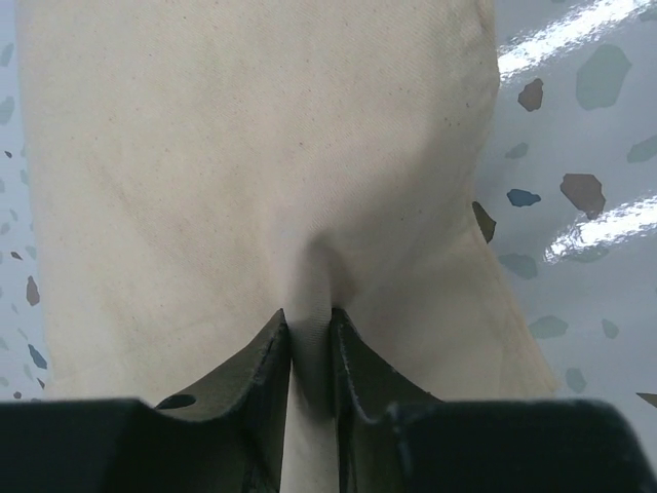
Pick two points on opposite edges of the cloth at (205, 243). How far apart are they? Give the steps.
Actual size ≈ 18.7 cm
Edge pixels: (40, 258), (474, 219)
Size in pixels = √((474 - 40)² + (258 - 219)²) = 436 px
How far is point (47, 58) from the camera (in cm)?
15.3
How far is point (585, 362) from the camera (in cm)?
16.2
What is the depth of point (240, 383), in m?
0.082
